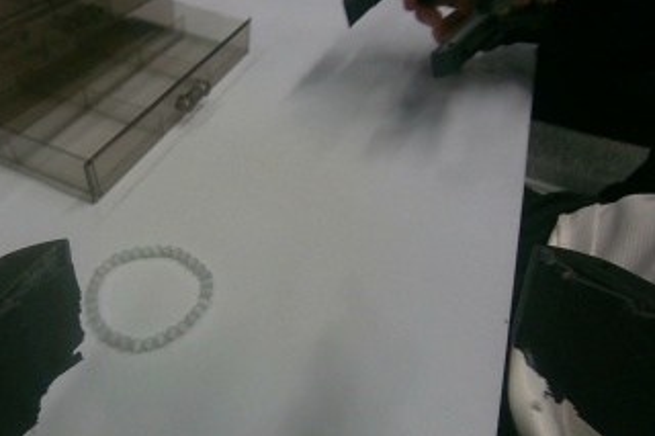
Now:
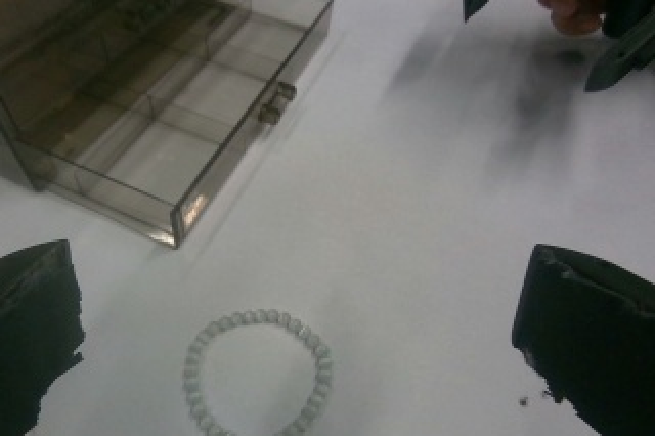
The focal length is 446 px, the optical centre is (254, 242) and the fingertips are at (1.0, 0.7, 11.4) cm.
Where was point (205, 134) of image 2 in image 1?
[129, 118]
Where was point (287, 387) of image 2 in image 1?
[175, 303]
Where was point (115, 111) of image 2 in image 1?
[56, 101]
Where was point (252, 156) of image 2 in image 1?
[171, 137]
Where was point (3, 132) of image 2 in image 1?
out of view
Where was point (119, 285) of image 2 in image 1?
[38, 231]
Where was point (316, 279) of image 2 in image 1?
[210, 226]
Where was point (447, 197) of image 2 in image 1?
[332, 168]
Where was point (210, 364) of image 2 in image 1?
[110, 287]
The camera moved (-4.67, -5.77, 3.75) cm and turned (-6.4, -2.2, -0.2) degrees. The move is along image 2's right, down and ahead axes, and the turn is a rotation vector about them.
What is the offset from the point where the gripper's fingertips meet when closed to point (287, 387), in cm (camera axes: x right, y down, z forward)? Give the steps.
Match in image 1: (175, 303)
Lens distortion: small
Without the rotation = (175, 303) rotated by (6.4, 2.2, 0.2) degrees = (193, 252)
Disparity in y = 252 - 387 = -135 px
Pixels from centre = 252 - 242 = 10 px
Depth = (focal length · move down - pixels from centre · move ahead) / disparity = (446 · (-5.77) - 10 · 3.75) / (-135) = (-2573.42 - 37.5) / (-135) = -2610.92 / (-135) = 19.3 cm
Right of the camera = (x - centre x) · depth / focal length = (287 - 254) · 19.3 / 446 = 1.4 cm
Down from the camera = (y - centre y) · depth / focal length = (387 - 242) · 19.3 / 446 = 6.3 cm
Offset = (right, down, depth) - fingertips = (1.4, 6.3, 19.3) - (1.0, 0.7, 11.4) = (0.4, 5.6, 7.9) cm
Between the fingers? no
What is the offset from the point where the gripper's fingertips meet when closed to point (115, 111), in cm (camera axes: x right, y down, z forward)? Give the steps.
Match in image 1: (56, 101)
Lens distortion: small
Without the rotation = (56, 101) rotated by (6.4, 2.2, 0.2) degrees = (69, 46)
Disparity in y = 46 - 111 = -65 px
Pixels from centre = 46 - 242 = -196 px
Depth = (focal length · move down - pixels from centre · move ahead) / disparity = (446 · (-5.77) - (-196) · 3.75) / (-65) = (-2573.42 - (-735)) / (-65) = -1838.42 / (-65) = 28.3 cm
Right of the camera = (x - centre x) · depth / focal length = (115 - 254) · 28.3 / 446 = -8.8 cm
Down from the camera = (y - centre y) · depth / focal length = (111 - 242) · 28.3 / 446 = -8.3 cm
Offset = (right, down, depth) - fingertips = (-8.8, -8.3, 28.3) - (1.0, 0.7, 11.4) = (-9.8, -9.0, 16.9) cm
Between the fingers? no
